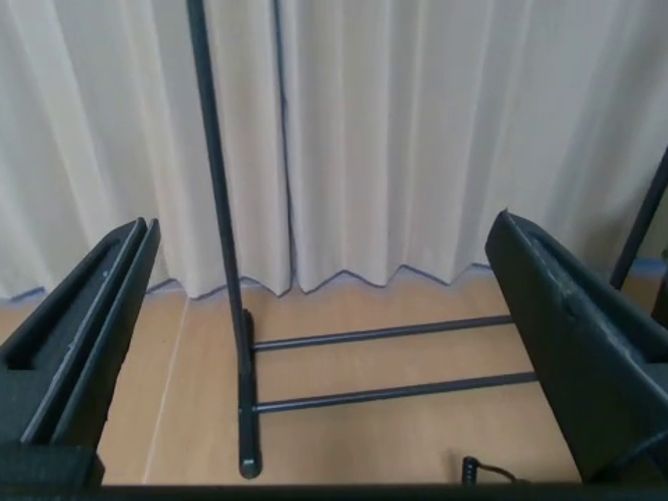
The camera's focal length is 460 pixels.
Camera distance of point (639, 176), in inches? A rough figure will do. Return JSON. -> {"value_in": 43}
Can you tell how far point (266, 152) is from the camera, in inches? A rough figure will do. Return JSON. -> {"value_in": 37}
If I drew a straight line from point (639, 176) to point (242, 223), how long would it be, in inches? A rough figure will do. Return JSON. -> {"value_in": 36}
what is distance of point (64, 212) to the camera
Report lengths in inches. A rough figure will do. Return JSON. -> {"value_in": 40}
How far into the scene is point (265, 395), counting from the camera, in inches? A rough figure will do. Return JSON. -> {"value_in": 37}
